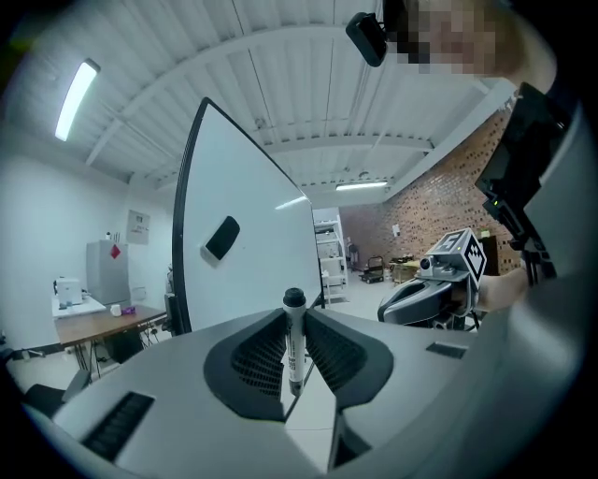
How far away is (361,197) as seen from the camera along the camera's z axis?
3.665 meters

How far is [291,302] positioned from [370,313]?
2.813m

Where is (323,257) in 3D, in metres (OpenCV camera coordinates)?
(0.725, 0.571, 3.567)

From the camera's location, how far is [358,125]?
1687mm

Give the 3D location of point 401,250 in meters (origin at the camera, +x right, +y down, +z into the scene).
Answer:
(2.894, 0.401, 3.327)

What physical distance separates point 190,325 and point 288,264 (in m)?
0.520

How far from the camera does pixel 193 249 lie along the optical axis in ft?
0.873

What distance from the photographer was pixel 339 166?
2782 millimetres

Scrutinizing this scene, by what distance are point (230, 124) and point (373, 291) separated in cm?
411.0

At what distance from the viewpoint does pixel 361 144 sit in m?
1.886

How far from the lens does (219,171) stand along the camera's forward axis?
0.358 metres

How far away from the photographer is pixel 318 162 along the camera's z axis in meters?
2.622

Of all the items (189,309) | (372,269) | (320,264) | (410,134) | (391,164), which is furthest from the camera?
(372,269)

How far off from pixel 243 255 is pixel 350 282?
4.865 metres

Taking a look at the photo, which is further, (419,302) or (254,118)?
(254,118)

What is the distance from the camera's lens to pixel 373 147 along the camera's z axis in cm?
190.6

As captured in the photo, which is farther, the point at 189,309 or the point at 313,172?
the point at 313,172
